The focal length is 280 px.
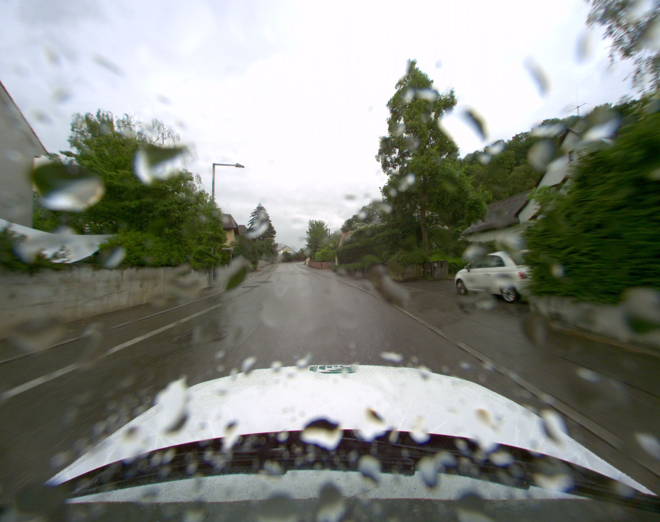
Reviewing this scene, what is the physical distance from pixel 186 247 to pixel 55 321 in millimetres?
6905

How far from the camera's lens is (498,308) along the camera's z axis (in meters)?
7.57

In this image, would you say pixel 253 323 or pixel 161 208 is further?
pixel 161 208

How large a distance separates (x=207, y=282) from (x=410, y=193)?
1438 cm

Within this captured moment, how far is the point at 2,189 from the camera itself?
9582 mm

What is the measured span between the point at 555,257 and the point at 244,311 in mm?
8207

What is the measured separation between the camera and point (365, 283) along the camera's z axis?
1692cm

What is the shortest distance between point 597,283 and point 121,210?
14.1 meters

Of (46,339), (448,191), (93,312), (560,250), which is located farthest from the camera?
(448,191)

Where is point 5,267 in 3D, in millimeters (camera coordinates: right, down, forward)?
(-6844, 137, 5886)

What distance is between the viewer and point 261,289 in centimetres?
1658

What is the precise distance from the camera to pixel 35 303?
6.52m

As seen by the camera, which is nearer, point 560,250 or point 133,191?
point 560,250

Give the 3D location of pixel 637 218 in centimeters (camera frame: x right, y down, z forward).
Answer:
(451, -62, 414)

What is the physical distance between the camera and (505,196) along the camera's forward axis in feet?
112

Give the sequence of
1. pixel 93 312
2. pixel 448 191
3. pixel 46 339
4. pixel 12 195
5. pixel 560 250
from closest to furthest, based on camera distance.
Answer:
pixel 560 250
pixel 46 339
pixel 93 312
pixel 12 195
pixel 448 191

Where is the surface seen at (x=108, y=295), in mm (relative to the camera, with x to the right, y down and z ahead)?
(-7002, 1082, 8844)

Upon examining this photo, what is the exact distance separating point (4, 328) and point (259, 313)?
17.7ft

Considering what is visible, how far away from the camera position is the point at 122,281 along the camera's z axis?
9.52m

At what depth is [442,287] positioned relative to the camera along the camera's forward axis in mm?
12142

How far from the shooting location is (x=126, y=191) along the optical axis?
1083 centimetres

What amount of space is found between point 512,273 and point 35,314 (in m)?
12.3

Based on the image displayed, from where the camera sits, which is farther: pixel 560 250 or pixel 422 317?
pixel 422 317
